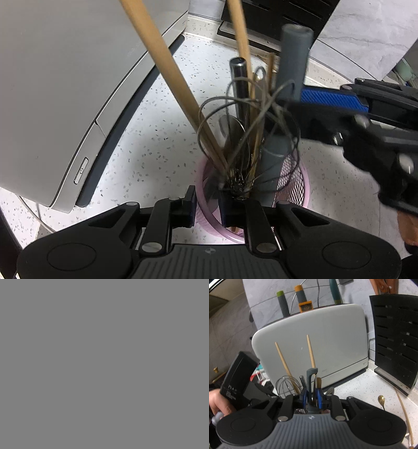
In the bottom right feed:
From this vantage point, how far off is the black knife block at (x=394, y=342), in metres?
0.175 m.

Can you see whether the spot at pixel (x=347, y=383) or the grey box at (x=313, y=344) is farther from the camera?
The spot at pixel (x=347, y=383).

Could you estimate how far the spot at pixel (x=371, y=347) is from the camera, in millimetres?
335 mm.

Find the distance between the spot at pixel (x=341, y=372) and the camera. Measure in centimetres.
34.6 cm.

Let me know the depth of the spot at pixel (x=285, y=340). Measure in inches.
9.6 in.

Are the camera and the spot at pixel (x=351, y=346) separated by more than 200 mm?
Yes.

